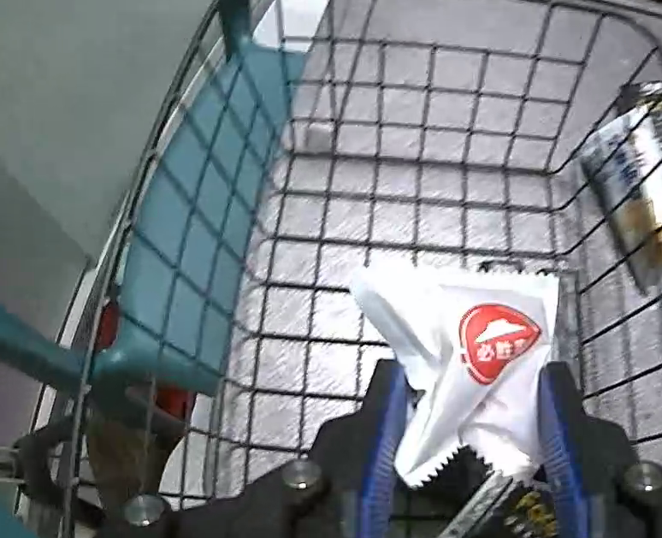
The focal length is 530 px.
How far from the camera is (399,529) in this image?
231 millimetres

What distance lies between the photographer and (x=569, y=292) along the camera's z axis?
0.896 ft

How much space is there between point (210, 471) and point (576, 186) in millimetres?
274

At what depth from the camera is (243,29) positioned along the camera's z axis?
0.441 meters

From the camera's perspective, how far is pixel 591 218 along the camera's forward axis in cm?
28.9

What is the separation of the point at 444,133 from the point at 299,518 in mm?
287

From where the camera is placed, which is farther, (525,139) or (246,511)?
(525,139)

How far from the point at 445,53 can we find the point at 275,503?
1.140ft

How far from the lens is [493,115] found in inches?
12.89

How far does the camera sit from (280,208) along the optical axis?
31.5cm

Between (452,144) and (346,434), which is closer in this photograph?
(346,434)

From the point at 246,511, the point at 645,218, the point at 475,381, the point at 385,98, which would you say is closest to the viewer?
the point at 246,511

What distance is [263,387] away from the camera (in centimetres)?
27.1

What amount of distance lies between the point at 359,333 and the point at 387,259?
0.148 ft

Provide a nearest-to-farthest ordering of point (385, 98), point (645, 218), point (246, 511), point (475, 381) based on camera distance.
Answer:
point (246, 511)
point (475, 381)
point (645, 218)
point (385, 98)

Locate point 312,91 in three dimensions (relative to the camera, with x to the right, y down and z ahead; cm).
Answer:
(-1.6, -11.9, 34.5)

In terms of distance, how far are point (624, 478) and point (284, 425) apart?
0.703 ft

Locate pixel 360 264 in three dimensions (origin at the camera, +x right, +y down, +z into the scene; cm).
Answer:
(1.6, -0.2, 29.3)

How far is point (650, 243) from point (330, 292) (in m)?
0.178

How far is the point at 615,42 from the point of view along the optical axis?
1.103ft

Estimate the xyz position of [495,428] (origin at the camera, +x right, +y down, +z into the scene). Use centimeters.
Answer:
(3.7, 3.8, 11.4)

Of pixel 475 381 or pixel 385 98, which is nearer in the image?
pixel 475 381

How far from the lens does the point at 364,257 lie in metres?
0.295
